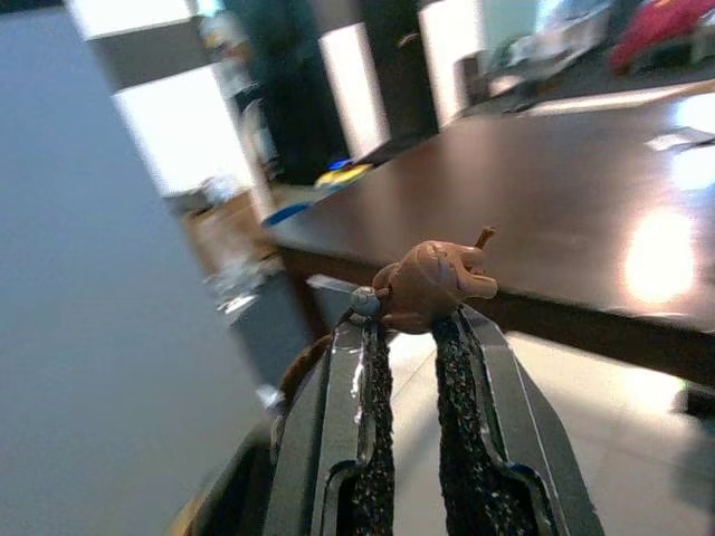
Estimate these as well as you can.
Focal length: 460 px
Q1. How far back from the lens is the keys seen at [430, 285]?
Options: 10 centimeters | 5 centimeters
A1. 10 centimeters

Q2. Give the depth of the surface at [388, 382] relative to the camera.
Options: 76 centimeters | 19 centimeters | 37 centimeters | 9 centimeters
A2. 9 centimeters

Q3. Compare the depth of the surface at [577, 298] and the surface at [321, 204]. Which is farther?
Options: the surface at [321, 204] | the surface at [577, 298]
A3. the surface at [321, 204]

Q4. What's the z-distance of the surface at [359, 208] from the camera?
Options: 365 centimeters | 42 centimeters | 177 centimeters | 86 centimeters
A4. 86 centimeters

Q5. I need the actual distance from the keys seen at [430, 285] to the surface at [388, 382], not the on-screen one. A rough figure will do.
A5. 2 centimeters

Q6. What distance separates the surface at [321, 204] from the surface at [359, 208]?
Options: 5 centimeters | 11 centimeters | 23 centimeters
A6. 11 centimeters

